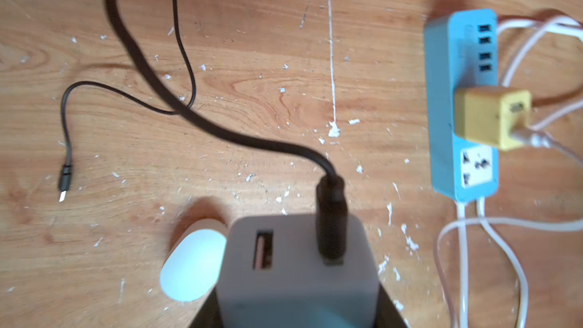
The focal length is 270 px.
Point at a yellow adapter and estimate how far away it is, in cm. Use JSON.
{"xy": [491, 109], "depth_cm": 19.8}
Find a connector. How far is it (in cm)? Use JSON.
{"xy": [66, 173], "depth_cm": 19.8}
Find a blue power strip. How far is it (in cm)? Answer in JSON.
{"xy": [459, 36], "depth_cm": 22.6}
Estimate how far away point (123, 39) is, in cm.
19.6
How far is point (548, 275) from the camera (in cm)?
33.3
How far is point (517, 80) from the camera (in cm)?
28.2
